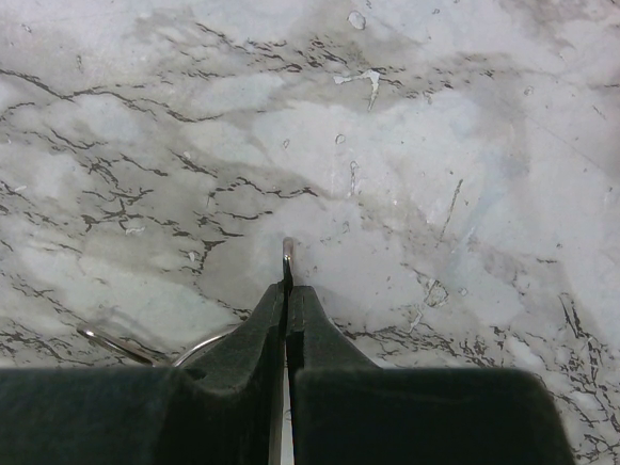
Query: how far away is pixel column 229, row 419 from the camera in this shot
[millimeters] Roughly is fine. Answer in a sentence.
Result: The range from the camera to pixel column 229, row 419 is 47 millimeters.
Query: From the camera, how far is pixel column 128, row 77 (millimeters)? Roughly is fine. Answer in a sentence.
Result: Looking through the camera, pixel column 128, row 77 is about 138 millimeters away.
Query: How far away from the viewer does pixel column 330, row 95 sit (millimeters)? Roughly is fine. Answer in a sentence.
Result: The camera is separated from pixel column 330, row 95 by 144 millimeters.
Query: Camera distance of pixel column 311, row 329 (millimeters)? Roughly is fine. Answer in a sentence.
Result: Relative to the camera, pixel column 311, row 329 sits at a depth of 99 millimeters.
Query: What's the depth to pixel column 459, row 145 (millimeters)? Roughly is fine. Answer in a sentence.
Result: Pixel column 459, row 145 lies at roughly 150 millimeters from the camera.
Query: Please tell me the depth of pixel column 110, row 155 as seen from the camera. [millimeters] Roughly is fine. Answer in a sentence.
Result: Pixel column 110, row 155 appears at a camera distance of 141 millimeters.
Query: camera to pixel column 313, row 68 distance pls
[millimeters] Roughly is fine. Answer in a sentence.
Result: The distance between the lens and pixel column 313, row 68 is 142 millimeters.
